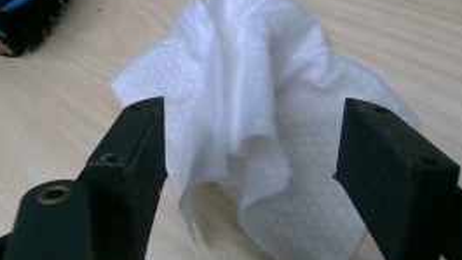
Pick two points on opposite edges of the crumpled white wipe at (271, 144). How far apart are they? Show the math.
Actual span ≈ 10.4 cm
Endpoints: (160, 42), (365, 231)
Apparent span = √((365 − 160)² + (231 − 42)²) = 279 px
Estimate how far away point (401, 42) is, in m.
0.15
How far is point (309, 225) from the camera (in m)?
0.12
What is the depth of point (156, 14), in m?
0.19
